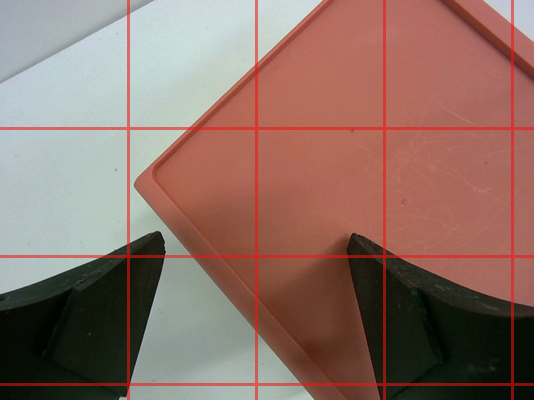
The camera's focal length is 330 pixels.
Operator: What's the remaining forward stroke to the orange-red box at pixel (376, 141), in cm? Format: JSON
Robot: {"value_cm": 3.5}
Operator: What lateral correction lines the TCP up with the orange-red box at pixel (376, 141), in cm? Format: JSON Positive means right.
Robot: {"right_cm": 5.6}
